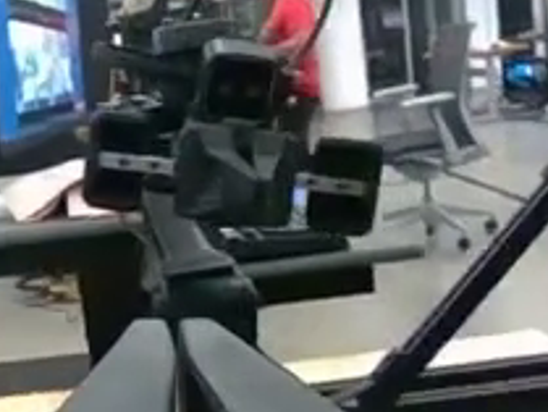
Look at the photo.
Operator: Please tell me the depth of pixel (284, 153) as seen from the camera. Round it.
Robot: ~21in.
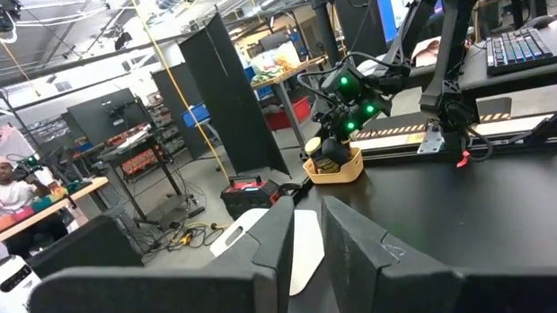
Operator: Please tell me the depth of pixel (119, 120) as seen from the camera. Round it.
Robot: ~118in.
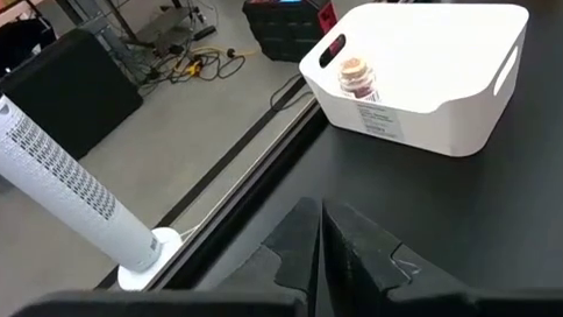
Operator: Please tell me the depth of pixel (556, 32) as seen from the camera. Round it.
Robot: ~16in.
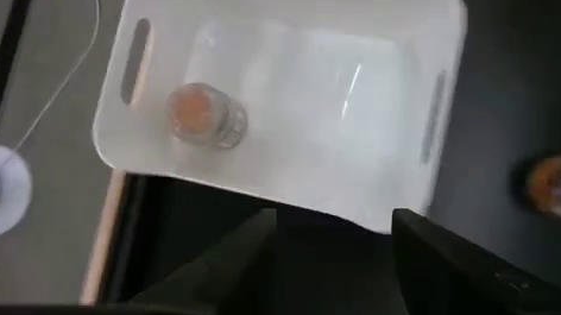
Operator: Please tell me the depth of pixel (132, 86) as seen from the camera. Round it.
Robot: ~10in.
